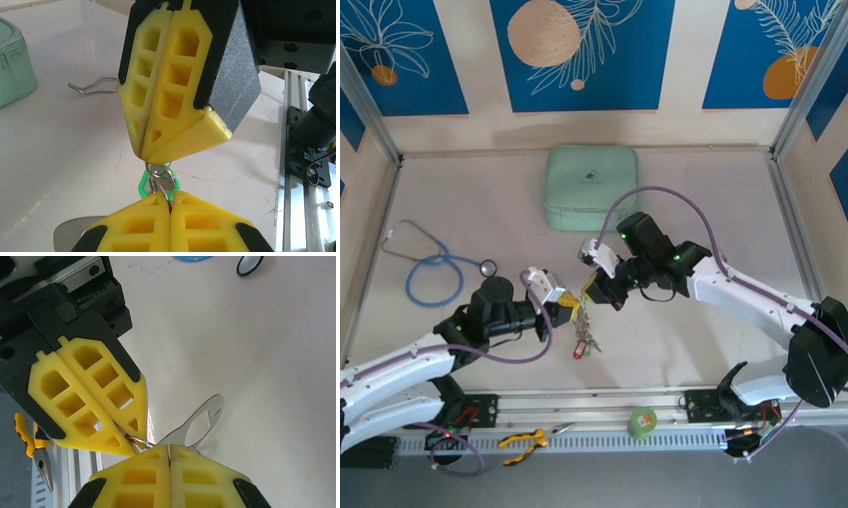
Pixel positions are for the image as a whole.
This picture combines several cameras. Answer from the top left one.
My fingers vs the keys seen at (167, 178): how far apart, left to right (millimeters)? 2 to the left
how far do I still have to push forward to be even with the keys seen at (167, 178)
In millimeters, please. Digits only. 8
